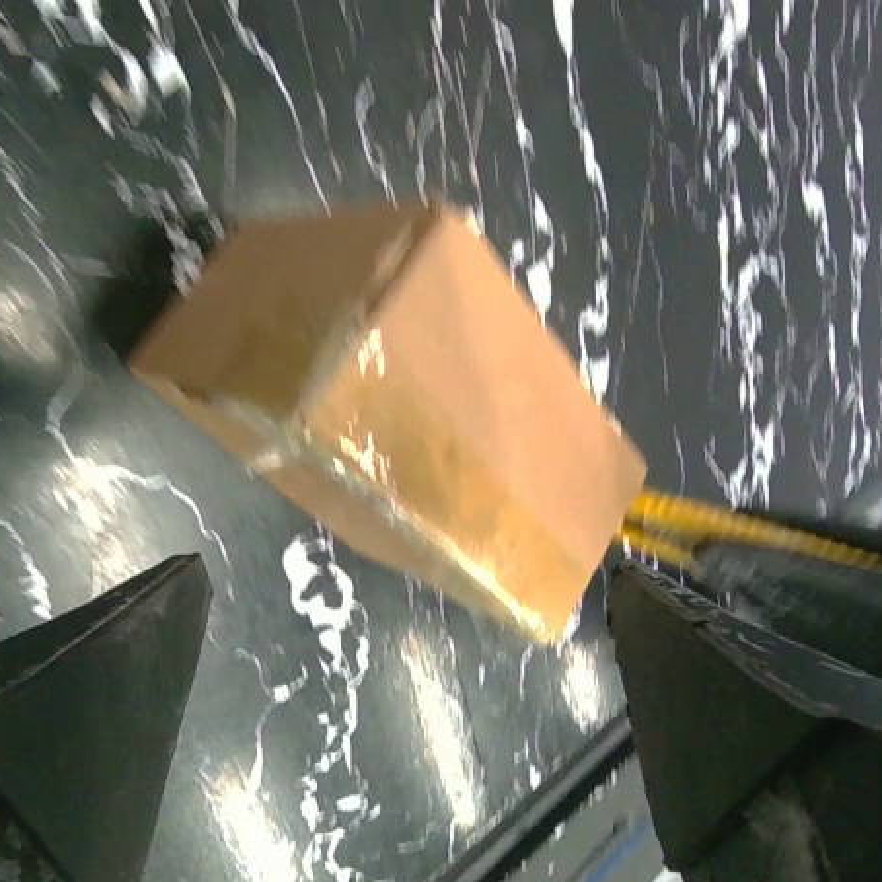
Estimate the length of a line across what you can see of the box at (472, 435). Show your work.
Real size ≈ 14.1 cm
Edge pixels: (230, 242), (606, 542)
Apparent size = sqrt((606 - 230)^2 + (542 - 242)^2) = 481 px
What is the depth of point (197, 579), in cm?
14.6
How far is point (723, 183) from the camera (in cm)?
40.0
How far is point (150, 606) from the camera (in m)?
0.12
